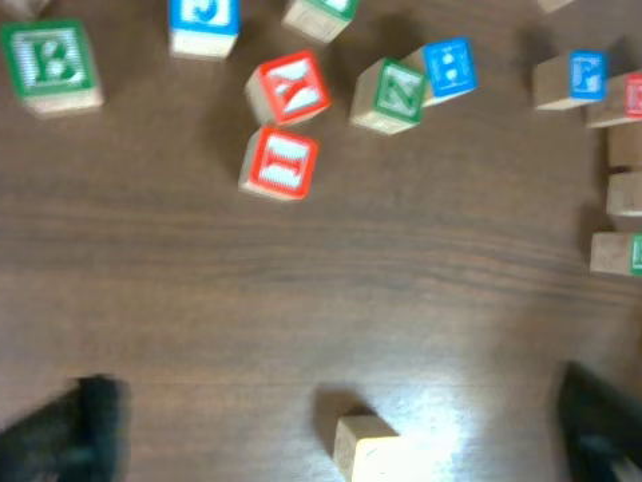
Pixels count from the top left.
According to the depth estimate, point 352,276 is 0.270 m from the camera.
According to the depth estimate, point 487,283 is 0.305 m from the camera.
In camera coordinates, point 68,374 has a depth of 0.221 m.
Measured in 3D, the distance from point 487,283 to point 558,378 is 0.104 m.
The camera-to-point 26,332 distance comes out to 0.214 m.
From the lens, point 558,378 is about 0.331 m away.
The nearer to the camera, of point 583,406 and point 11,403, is point 583,406.
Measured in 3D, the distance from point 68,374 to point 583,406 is 0.230 m.
